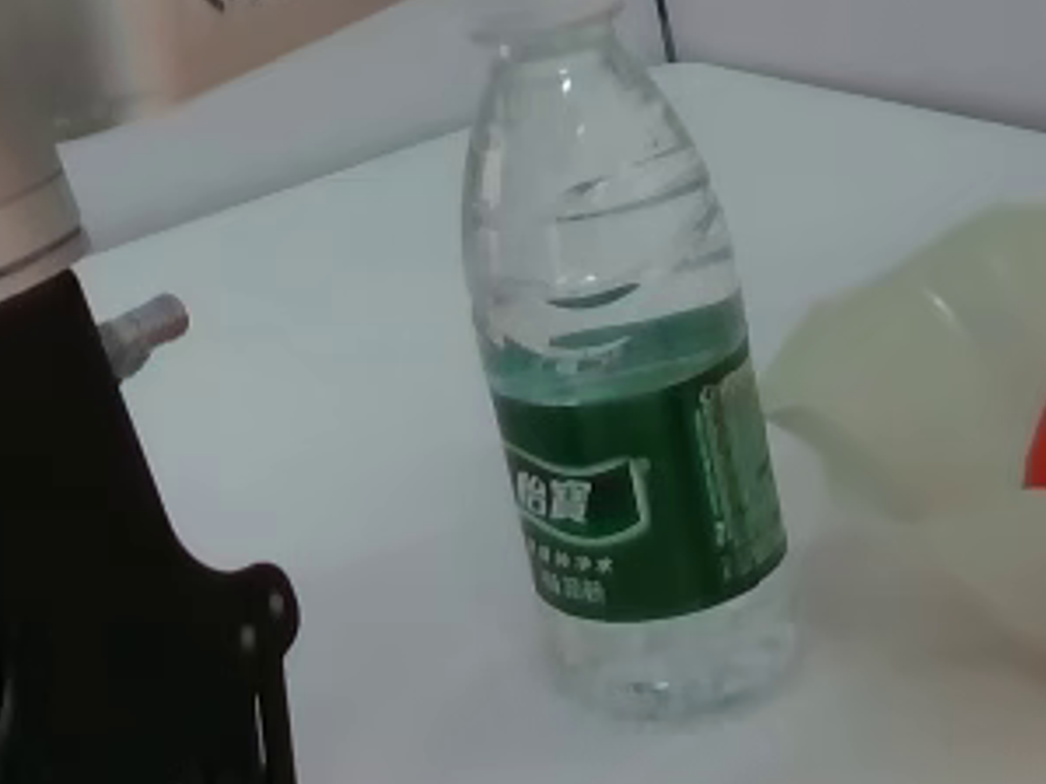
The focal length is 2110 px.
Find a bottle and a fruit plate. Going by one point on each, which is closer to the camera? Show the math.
Bottle: pixel (599, 264), depth ~ 44.6 cm
Fruit plate: pixel (918, 372), depth ~ 53.5 cm
Depths: 44.6 < 53.5
Closer to the camera: bottle
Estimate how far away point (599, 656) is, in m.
0.476
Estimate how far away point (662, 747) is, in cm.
46.5
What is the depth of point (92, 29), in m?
0.323
